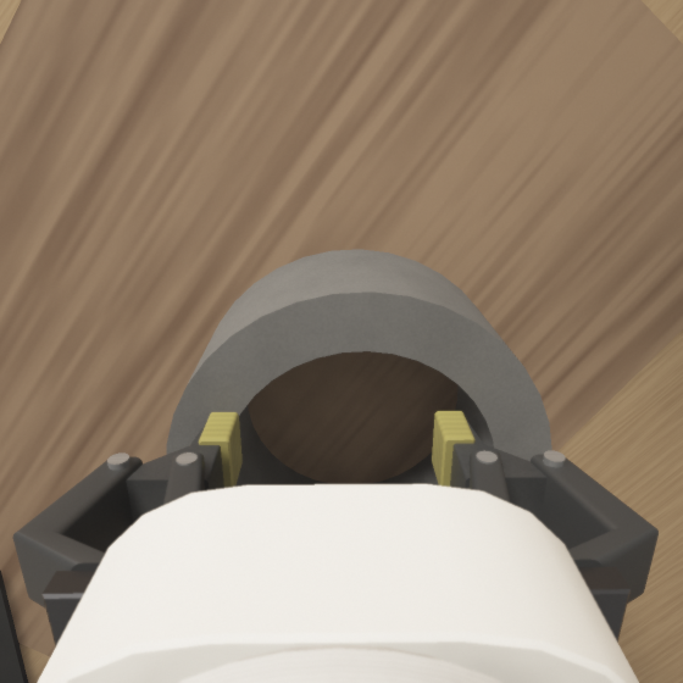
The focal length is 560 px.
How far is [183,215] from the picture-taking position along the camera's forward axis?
17.7 centimetres

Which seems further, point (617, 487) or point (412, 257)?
point (617, 487)

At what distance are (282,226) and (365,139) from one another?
3.7 centimetres

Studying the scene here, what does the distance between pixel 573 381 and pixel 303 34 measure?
14.5 centimetres

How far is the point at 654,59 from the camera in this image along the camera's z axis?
164 millimetres

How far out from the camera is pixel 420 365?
0.198m

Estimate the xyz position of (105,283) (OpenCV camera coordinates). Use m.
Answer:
(-0.077, -0.019, 0.184)

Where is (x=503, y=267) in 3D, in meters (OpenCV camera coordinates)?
(0.053, -0.024, 0.186)

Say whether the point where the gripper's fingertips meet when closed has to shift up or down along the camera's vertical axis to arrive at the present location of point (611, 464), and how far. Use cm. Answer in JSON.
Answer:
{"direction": "down", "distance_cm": 2.1}

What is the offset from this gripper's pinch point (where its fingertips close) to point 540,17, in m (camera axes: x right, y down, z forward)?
(0.058, -0.117, 0.008)

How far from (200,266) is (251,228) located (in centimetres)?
2.1

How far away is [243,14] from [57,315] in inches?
4.37

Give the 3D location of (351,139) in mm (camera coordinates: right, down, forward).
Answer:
(3, -61, 170)

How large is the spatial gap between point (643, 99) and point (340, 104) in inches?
3.56

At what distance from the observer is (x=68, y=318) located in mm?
188

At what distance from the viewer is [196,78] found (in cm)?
16.2

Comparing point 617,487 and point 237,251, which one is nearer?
point 237,251

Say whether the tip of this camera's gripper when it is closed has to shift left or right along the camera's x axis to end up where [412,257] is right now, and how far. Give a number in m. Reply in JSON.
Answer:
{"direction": "right", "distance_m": 0.025}

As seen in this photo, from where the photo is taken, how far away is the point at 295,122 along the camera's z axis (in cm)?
16.7

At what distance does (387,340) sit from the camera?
0.142 m

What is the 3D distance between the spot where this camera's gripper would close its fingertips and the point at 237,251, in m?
0.071

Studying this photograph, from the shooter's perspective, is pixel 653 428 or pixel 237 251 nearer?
pixel 237 251

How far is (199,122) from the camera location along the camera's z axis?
6.57 inches

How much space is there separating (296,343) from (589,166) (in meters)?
0.109

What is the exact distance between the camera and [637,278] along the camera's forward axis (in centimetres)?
18.8
